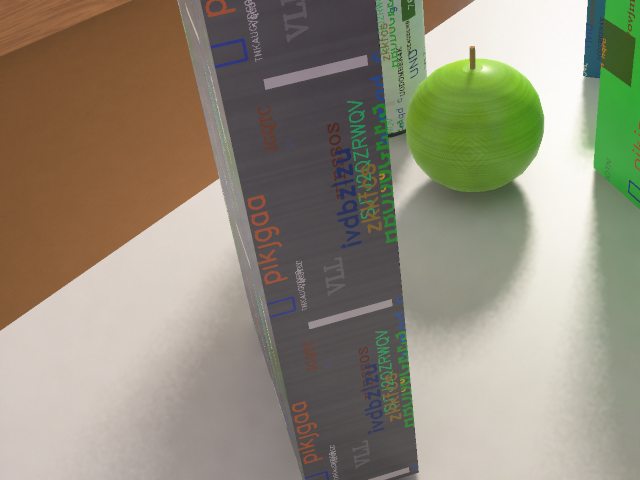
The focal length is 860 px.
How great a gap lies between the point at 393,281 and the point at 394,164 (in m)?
0.21

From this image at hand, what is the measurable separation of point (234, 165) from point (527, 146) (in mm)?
207

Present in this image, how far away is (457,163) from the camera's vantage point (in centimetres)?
38.1

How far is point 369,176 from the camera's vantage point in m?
0.21

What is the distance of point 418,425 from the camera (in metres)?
0.30

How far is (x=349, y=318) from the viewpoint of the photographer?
0.786ft

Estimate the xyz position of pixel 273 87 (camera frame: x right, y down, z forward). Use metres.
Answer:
(-0.010, -0.034, 0.194)

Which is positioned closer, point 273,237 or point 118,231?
point 273,237

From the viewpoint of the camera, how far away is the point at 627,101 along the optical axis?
0.37 m

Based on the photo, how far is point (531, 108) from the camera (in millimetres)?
380

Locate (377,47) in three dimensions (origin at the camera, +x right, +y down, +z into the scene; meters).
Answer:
(0.013, -0.043, 0.195)

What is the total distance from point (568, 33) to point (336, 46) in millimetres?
380

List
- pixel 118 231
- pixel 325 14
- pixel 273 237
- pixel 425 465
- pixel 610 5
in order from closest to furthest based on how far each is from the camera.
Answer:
pixel 325 14
pixel 273 237
pixel 425 465
pixel 610 5
pixel 118 231

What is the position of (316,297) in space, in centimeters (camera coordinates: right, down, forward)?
(-0.1, 1.5, 23.2)

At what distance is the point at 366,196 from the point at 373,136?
17 mm

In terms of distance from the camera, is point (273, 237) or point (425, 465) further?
point (425, 465)

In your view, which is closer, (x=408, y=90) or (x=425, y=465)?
(x=425, y=465)

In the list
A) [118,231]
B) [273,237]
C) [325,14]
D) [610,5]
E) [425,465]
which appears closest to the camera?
[325,14]

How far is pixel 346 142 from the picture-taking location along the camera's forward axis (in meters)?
0.21

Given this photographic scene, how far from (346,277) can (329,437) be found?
61 mm

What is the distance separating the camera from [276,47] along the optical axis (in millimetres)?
189

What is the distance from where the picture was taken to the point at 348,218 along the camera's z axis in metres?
0.22

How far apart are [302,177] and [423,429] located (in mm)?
130
